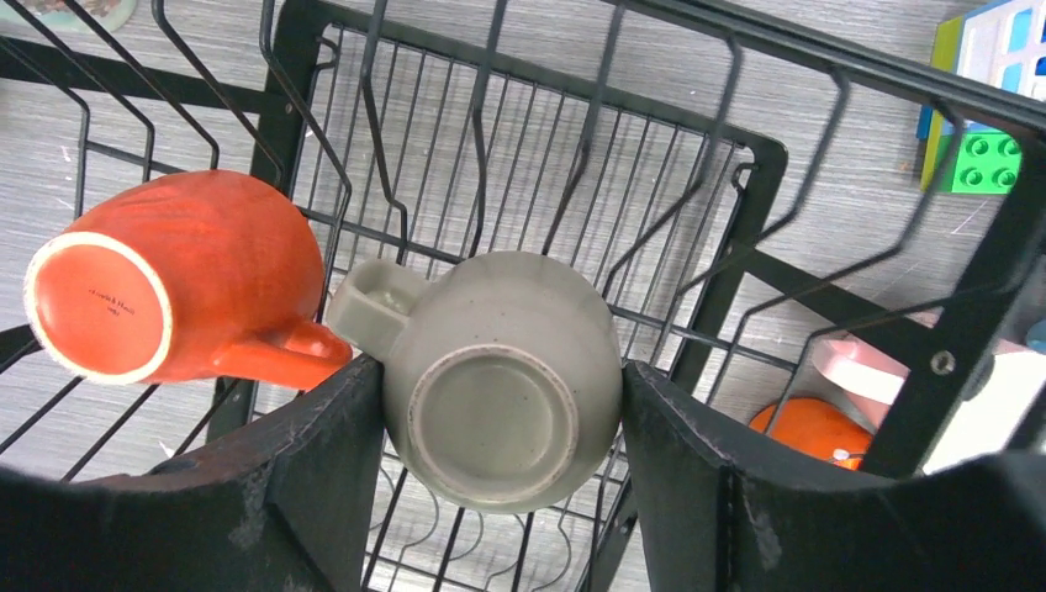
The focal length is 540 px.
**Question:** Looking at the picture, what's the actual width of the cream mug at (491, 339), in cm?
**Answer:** 5.7 cm

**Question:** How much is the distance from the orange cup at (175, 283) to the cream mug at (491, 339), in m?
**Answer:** 0.078 m

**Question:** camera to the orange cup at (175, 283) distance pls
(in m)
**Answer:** 0.127 m

